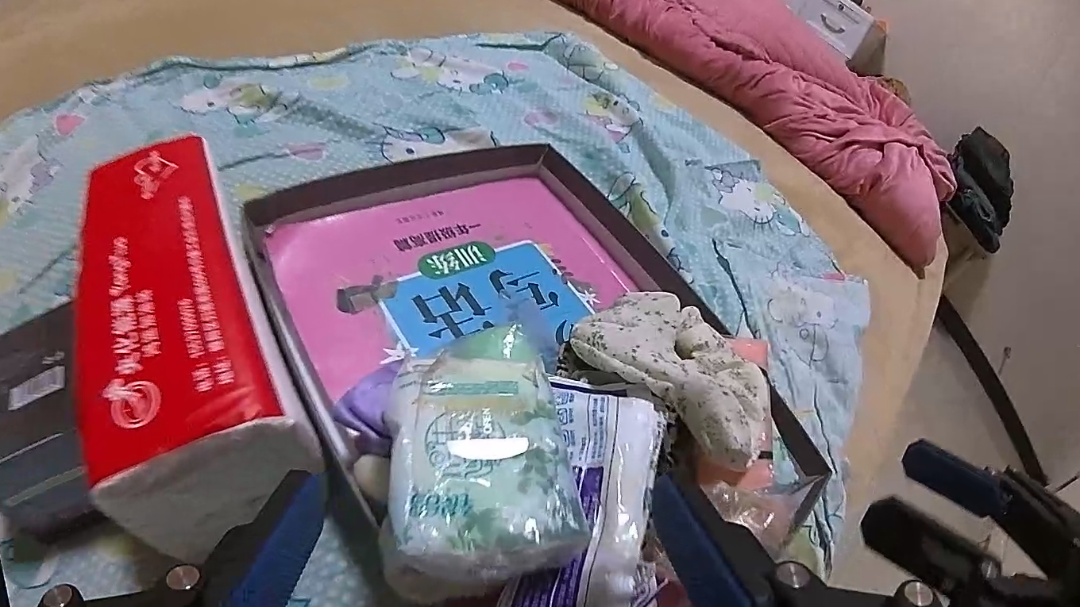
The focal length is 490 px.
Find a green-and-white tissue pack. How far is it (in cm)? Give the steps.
Location: (481, 464)
Edge pixels: (388, 484), (564, 438)
Size in pixels = √((564 - 388)² + (484 - 438)²) = 182 px
Real size ≈ 5.4 cm
Depth = focal length · real size / size in pixels = 490 · 5.4 / 182 = 14.5 cm
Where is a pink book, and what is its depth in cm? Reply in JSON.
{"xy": [418, 258], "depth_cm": 27.9}
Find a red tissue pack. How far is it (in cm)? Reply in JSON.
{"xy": [171, 313], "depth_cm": 13.6}
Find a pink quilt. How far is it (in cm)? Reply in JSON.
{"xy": [696, 28], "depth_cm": 61.1}
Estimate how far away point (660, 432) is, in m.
0.166
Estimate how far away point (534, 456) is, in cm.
14.1
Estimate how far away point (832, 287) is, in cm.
38.0
